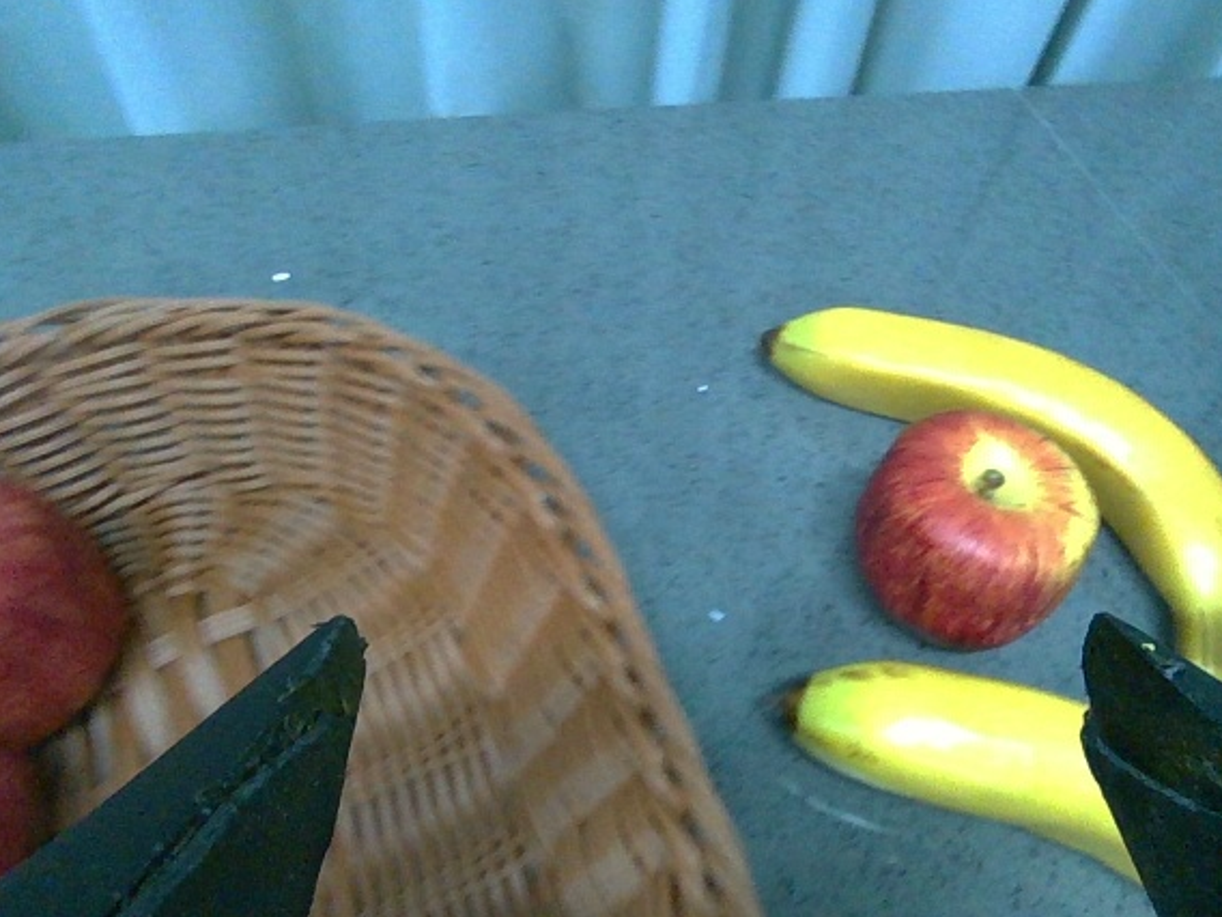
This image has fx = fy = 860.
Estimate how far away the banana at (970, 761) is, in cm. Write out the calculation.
Real size: about 3.8 cm
Endpoints: (953, 811), (999, 681)
Size in the image = sqrt((999 - 953)^2 + (811 - 681)^2) = 138 px
Distance = focal length * real size / size in the image = 860 * 3.8 / 138 = 23.7 cm
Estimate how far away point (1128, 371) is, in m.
0.370
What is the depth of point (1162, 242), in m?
0.429
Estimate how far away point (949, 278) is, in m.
0.396
